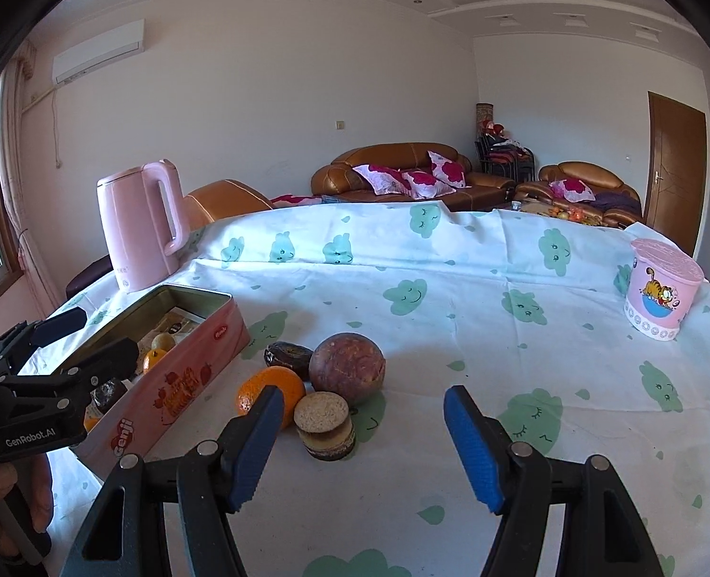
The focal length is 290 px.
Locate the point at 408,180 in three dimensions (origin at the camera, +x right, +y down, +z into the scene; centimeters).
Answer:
(45.1, -94.1, 237.5)

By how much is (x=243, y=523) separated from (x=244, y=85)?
2668 millimetres

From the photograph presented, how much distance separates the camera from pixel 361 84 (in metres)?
2.444

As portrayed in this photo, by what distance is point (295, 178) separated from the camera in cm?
243.7

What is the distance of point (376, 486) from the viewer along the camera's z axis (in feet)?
0.434

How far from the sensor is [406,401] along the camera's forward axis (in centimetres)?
18.4

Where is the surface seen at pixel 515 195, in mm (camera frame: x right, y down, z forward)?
(1746, -1061, 2751)

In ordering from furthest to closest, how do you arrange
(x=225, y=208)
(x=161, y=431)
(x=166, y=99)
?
(x=166, y=99), (x=225, y=208), (x=161, y=431)

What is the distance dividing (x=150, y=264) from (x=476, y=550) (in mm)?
563

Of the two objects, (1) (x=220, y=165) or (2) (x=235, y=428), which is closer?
(2) (x=235, y=428)

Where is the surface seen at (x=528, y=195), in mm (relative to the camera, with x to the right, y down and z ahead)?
(1865, -1052, 2651)

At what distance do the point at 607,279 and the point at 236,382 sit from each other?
428mm

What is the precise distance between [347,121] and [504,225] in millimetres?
2704

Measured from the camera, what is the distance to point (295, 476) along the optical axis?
141 mm

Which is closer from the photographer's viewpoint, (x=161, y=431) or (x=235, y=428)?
(x=235, y=428)

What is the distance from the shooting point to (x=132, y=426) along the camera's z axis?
0.472 ft

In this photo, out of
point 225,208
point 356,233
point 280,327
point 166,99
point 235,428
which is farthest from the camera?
point 166,99

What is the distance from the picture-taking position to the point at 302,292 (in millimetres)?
331

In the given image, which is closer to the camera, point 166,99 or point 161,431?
point 161,431

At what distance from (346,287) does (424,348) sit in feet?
0.437

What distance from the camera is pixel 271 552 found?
9.8cm

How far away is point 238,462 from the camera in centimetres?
6.4

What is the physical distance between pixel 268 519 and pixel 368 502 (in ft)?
0.186
